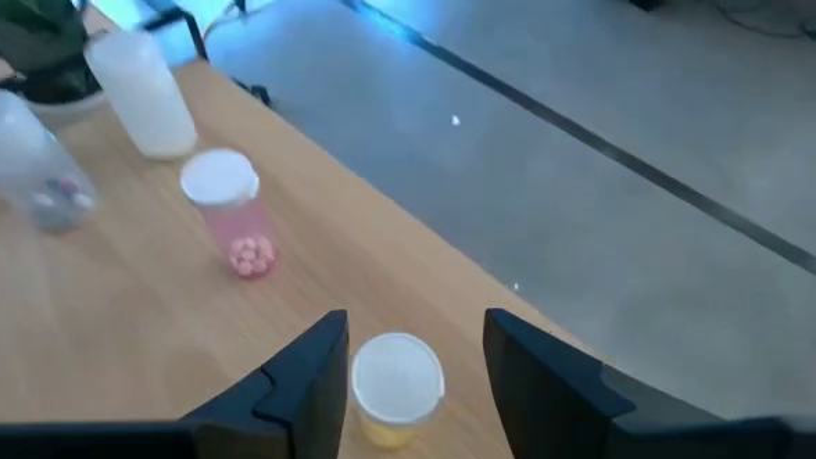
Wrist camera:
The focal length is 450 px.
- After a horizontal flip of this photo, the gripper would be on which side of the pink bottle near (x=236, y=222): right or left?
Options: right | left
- left
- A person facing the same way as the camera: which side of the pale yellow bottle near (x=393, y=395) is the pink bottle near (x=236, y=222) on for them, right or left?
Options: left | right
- left
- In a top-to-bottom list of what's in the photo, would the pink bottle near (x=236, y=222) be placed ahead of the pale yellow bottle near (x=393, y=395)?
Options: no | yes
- yes
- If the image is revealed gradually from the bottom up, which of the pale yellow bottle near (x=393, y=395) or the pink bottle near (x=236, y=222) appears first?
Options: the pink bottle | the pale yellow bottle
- the pale yellow bottle
